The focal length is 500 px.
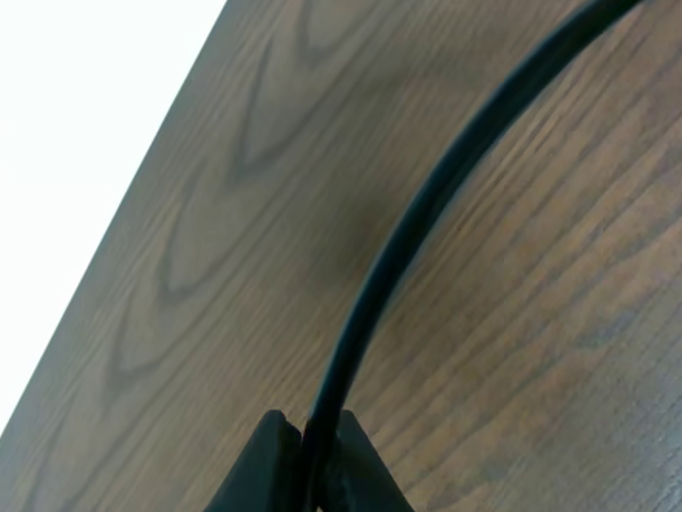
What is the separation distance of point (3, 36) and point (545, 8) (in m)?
0.315

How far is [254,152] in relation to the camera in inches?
13.90

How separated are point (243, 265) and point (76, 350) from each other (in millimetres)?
199

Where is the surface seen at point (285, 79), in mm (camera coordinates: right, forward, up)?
(-39, 349, 122)

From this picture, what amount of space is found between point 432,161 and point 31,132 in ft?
0.901

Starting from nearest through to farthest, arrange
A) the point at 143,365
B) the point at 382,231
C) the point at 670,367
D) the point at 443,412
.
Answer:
1. the point at 670,367
2. the point at 443,412
3. the point at 382,231
4. the point at 143,365

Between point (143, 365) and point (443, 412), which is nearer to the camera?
point (443, 412)

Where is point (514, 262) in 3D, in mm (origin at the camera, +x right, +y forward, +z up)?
(86, 256, -3)

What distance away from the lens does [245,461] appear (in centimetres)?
7.1

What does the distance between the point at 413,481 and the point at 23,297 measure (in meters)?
0.346

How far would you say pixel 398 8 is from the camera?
31.2 centimetres

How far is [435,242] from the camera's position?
0.913ft

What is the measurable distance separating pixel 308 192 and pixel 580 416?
19.6 centimetres

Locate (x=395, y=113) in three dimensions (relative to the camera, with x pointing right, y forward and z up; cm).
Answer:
(3.2, 30.2, 8.5)

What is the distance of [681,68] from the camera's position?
0.765 feet

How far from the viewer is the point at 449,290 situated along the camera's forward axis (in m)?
0.271

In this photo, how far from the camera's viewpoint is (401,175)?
29.4 cm

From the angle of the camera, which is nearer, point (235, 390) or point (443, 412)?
point (443, 412)

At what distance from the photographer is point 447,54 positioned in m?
0.291

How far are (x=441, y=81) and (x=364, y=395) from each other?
18.4 centimetres

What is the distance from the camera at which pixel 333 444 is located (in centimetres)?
7.9

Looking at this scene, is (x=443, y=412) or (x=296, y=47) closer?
(x=443, y=412)

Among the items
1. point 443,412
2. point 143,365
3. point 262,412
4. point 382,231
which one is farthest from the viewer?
point 143,365
